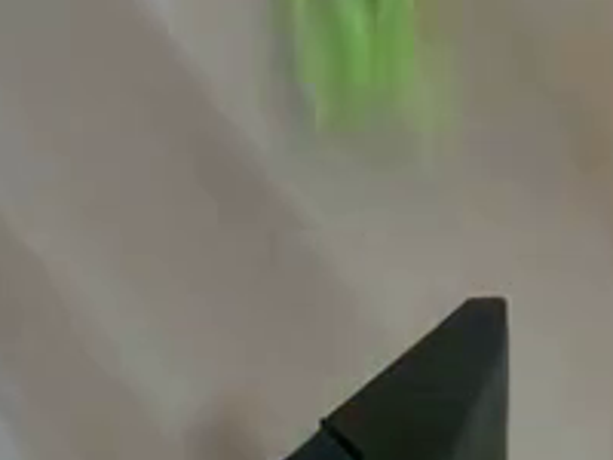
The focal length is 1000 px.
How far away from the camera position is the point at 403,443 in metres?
0.074

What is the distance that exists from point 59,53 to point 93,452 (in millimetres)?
69

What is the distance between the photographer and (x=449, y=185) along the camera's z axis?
0.154 meters

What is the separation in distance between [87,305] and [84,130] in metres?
0.030

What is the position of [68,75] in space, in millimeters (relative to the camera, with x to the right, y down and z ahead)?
(-36, -25, 172)

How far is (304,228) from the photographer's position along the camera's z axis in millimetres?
164

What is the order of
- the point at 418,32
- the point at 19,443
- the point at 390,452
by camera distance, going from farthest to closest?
the point at 19,443 > the point at 418,32 > the point at 390,452

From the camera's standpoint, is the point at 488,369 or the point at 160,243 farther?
the point at 160,243

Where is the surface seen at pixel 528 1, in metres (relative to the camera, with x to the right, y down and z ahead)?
(0.032, -0.033, 0.142)

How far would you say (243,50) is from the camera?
0.160 m

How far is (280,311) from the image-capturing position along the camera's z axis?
0.170 metres

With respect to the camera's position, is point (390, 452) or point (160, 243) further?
point (160, 243)

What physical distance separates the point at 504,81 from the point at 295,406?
0.066m

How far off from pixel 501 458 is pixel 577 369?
6.6 centimetres

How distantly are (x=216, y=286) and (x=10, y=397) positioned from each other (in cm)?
4.6

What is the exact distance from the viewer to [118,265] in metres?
0.178

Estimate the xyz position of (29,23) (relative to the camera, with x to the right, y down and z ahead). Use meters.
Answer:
(-0.042, -0.033, 0.172)

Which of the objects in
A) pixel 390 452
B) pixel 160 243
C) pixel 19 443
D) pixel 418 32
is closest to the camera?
pixel 390 452

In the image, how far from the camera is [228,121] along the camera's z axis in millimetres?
164

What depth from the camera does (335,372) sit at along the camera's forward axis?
16.9 cm

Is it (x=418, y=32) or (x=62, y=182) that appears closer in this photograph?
(x=418, y=32)

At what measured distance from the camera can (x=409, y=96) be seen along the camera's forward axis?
15.2cm

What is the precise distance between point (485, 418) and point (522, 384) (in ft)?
0.260
